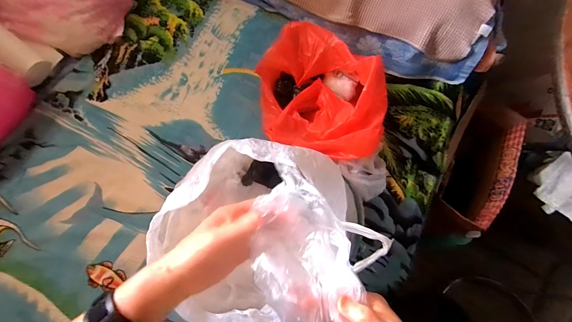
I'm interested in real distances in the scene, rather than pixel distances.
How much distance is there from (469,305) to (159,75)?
4.385 feet

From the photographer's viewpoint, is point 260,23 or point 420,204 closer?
point 420,204

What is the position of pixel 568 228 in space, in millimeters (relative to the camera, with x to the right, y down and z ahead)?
(848, 203, 827)

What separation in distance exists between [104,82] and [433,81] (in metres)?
0.797

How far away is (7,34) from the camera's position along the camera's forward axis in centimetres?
61.3

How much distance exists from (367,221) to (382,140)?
0.188 meters

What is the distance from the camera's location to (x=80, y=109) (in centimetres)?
63.1

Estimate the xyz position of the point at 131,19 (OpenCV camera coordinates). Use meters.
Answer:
(-0.394, -0.362, 0.704)

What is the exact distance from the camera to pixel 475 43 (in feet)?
1.901

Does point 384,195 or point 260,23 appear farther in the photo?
point 260,23

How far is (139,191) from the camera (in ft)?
1.944

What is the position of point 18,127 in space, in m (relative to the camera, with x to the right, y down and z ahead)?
(-0.586, -0.072, 0.604)

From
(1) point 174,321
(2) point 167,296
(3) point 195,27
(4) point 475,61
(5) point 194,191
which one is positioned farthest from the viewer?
(3) point 195,27

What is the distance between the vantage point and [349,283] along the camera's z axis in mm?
300

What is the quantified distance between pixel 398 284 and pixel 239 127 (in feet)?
1.611

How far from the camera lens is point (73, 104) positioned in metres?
0.635

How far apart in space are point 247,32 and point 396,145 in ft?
1.535

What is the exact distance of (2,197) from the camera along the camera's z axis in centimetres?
56.0

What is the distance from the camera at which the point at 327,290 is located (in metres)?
0.295

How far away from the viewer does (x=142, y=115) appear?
640mm

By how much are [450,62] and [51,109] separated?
91.3 centimetres

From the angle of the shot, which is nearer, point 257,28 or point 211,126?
point 211,126

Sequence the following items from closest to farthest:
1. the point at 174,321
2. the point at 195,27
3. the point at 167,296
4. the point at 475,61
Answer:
the point at 167,296
the point at 174,321
the point at 475,61
the point at 195,27
